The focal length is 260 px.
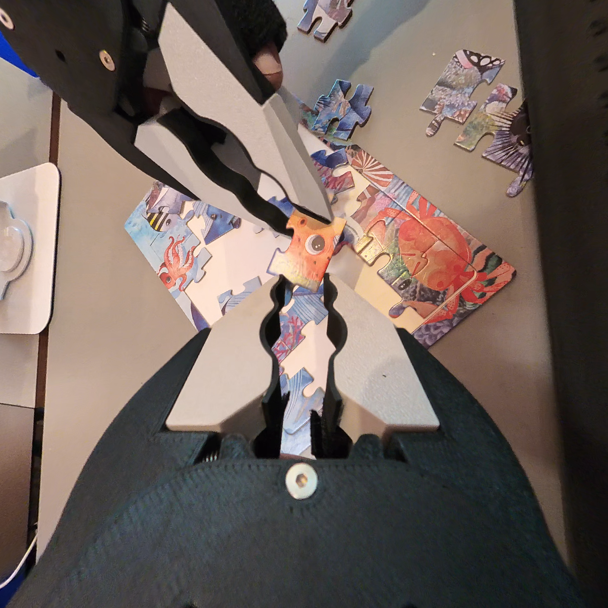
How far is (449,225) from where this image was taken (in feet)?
0.59

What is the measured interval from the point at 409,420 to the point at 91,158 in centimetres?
43.6

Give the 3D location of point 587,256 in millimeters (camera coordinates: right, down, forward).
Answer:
(156, -26, 140)

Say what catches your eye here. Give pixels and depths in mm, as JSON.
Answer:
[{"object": "grey tabletop", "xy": [98, 263], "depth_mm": 299}]

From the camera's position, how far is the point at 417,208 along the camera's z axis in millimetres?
188

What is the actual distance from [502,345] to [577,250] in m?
0.07

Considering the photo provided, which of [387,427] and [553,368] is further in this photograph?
[553,368]

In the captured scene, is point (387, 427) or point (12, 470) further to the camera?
point (12, 470)

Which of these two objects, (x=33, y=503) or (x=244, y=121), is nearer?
(x=244, y=121)

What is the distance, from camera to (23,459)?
0.32 meters

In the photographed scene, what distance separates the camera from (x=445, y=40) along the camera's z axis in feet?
0.62

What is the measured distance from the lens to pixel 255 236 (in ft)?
0.76

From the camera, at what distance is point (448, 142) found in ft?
0.61

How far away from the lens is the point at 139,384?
26.6 centimetres

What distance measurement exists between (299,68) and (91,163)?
27.5 centimetres

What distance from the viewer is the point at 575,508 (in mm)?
144

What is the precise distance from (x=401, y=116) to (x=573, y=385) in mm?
212

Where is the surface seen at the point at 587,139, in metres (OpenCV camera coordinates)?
(0.158, -0.092, 0.142)
